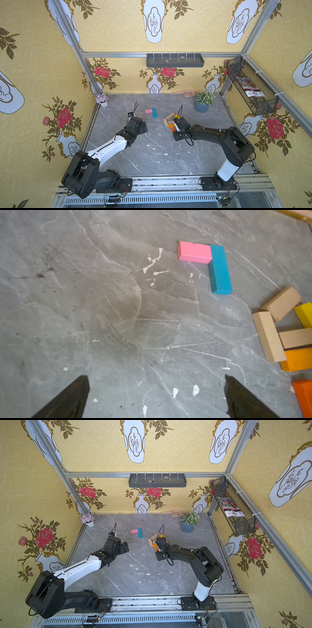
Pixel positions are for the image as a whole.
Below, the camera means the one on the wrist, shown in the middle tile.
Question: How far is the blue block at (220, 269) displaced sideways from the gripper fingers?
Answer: It comes to 11.8 cm right.

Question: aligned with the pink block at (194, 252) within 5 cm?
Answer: No

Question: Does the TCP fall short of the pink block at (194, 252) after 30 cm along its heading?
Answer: No

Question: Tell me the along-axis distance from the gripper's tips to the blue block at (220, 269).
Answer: 18.5 cm more.

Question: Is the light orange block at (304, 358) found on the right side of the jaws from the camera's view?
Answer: Yes

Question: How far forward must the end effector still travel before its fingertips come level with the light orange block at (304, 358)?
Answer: 10.3 cm or so.

